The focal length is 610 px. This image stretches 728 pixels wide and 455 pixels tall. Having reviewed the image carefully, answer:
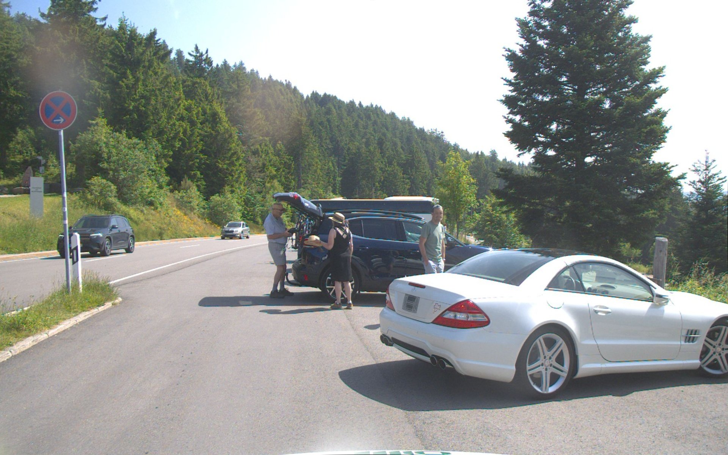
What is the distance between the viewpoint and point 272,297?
1190 cm

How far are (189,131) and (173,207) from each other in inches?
677

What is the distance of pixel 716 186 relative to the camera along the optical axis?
28026 millimetres

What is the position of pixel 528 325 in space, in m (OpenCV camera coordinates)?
(1.41, 0.86, 5.44)

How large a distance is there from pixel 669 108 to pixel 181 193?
54.0 metres

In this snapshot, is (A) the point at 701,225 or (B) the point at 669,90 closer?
(B) the point at 669,90

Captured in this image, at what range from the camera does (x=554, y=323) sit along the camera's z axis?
5865mm

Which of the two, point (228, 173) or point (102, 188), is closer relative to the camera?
point (102, 188)

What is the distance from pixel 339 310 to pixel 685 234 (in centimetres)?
2542

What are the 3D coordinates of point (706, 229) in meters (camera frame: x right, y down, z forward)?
(15.19, 0.27, 27.59)

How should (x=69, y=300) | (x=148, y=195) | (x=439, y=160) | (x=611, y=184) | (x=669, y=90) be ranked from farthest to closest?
(x=148, y=195)
(x=439, y=160)
(x=669, y=90)
(x=611, y=184)
(x=69, y=300)

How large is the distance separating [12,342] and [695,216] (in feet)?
96.8

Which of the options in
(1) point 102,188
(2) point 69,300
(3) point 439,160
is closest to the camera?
(2) point 69,300

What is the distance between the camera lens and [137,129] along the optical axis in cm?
5976

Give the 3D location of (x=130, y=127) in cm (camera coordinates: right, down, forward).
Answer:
(-2248, -860, 5745)

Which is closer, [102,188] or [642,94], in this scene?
[642,94]

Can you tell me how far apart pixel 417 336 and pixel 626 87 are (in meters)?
17.8

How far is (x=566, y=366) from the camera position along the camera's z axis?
223 inches

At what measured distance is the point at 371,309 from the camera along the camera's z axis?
1056cm

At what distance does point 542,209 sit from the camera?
2072 cm

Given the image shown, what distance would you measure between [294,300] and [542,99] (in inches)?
473

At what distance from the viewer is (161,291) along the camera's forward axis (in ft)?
40.4

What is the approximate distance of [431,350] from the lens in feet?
18.5
